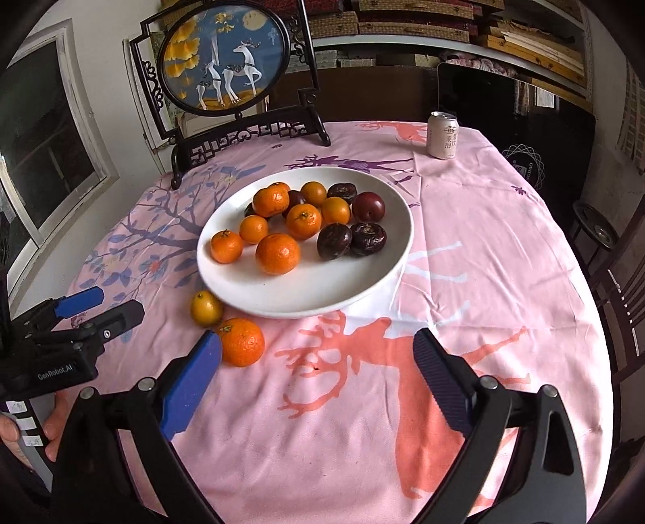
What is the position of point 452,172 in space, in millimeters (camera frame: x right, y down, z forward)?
(228, -155, 361)

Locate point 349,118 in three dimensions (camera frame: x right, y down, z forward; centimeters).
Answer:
(14.7, -70.2, 105.4)

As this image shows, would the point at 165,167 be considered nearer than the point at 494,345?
No

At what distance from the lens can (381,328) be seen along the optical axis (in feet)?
0.698

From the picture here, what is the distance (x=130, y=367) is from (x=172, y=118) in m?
1.630

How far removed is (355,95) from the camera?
3.181 ft

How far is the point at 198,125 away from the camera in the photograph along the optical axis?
1.205 metres

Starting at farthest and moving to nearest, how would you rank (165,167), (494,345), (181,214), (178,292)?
(165,167), (181,214), (178,292), (494,345)

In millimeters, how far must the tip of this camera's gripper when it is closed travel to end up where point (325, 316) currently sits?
102

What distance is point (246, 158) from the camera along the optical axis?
52.5cm

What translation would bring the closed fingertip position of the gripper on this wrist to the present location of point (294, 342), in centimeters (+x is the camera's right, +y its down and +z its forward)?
(-2.4, 3.5, 8.7)

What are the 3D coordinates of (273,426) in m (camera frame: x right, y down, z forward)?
(-0.037, 0.130, 0.165)

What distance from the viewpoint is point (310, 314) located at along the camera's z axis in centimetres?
19.6

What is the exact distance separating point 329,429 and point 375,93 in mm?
1228

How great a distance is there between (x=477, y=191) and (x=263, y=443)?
0.427 meters

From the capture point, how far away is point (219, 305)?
0.765 feet

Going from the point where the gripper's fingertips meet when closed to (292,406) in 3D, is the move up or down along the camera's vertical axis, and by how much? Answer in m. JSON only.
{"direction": "down", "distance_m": 0.079}

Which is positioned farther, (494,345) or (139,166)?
(139,166)

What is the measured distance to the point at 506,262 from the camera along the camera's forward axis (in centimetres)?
23.2

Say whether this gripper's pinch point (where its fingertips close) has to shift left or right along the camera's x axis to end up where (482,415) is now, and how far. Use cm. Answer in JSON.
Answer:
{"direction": "right", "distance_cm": 4.7}

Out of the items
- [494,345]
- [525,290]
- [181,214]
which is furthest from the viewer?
[181,214]

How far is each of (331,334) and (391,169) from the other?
31.0 centimetres

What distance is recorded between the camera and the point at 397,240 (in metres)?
0.254

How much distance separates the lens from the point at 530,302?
0.627 feet

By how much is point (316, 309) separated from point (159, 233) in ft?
1.139

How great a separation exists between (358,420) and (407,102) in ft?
3.979
